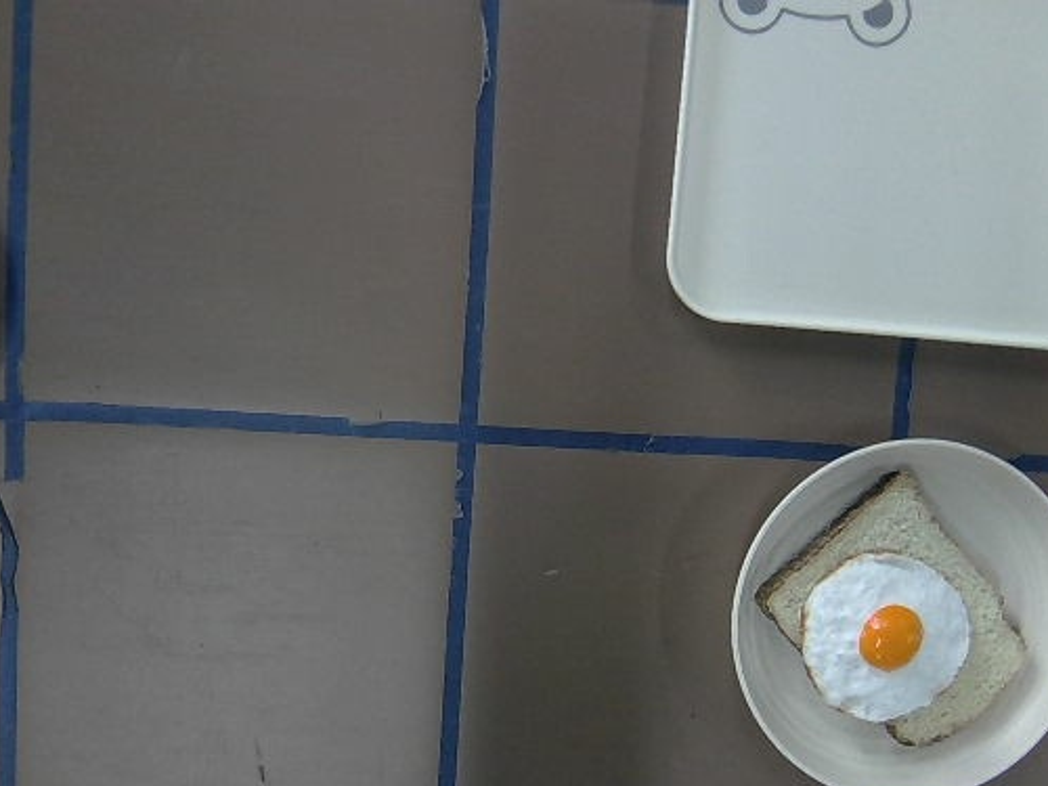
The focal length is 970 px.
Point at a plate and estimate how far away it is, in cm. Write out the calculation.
Pixel: (996, 512)
Edges: (780, 751), (1041, 490)
Apparent span = √((1041 − 780)² + (751 − 490)²) = 369 px
Actual span ≈ 19.8 cm
Depth = focal length × actual span ÷ apparent span = 970 × 19.8 ÷ 369 = 52.0 cm
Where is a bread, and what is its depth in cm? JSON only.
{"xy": [887, 518], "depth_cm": 52.5}
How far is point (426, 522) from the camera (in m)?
0.53
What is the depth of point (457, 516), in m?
0.53
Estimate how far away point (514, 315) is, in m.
0.53
